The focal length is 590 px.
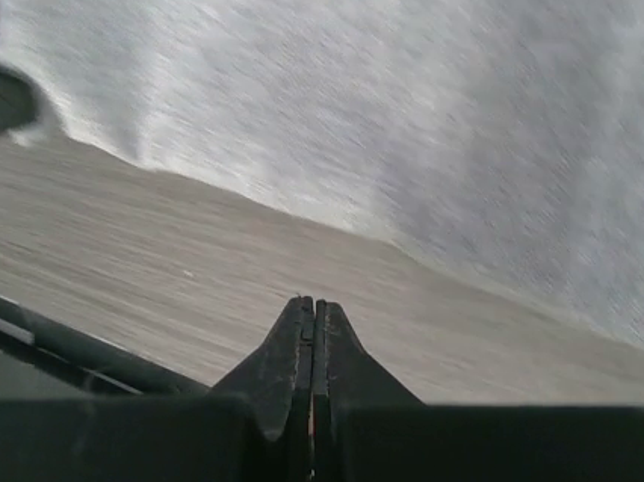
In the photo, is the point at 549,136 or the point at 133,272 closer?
the point at 549,136

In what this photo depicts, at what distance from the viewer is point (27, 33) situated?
0.769 feet

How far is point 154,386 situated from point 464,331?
17.4 cm

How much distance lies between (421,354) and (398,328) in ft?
0.04

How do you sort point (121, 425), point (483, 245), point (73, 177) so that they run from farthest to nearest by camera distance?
point (73, 177), point (483, 245), point (121, 425)

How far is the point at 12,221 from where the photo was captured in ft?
0.98

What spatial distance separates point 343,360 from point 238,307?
0.14 meters

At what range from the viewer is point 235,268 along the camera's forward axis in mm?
232

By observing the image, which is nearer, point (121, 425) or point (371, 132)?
point (121, 425)

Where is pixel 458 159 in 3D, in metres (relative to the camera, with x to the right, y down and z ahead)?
(0.039, -0.023, 0.170)

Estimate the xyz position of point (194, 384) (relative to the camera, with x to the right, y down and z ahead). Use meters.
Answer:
(-0.060, 0.067, 0.278)

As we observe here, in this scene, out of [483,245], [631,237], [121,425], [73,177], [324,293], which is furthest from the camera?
[73,177]

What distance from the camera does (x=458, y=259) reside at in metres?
0.18

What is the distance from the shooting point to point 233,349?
9.91 inches

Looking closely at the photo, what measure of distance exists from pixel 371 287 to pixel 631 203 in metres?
0.09

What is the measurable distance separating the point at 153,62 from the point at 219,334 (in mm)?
112

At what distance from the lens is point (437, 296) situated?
19.1cm

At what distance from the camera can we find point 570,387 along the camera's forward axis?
0.591 ft

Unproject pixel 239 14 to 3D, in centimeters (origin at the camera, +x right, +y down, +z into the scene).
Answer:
(-2.6, -7.1, 18.5)

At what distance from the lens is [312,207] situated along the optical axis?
0.662 feet

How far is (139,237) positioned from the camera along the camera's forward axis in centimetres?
25.4

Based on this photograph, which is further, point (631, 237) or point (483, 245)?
point (483, 245)

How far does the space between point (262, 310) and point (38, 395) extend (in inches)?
7.84
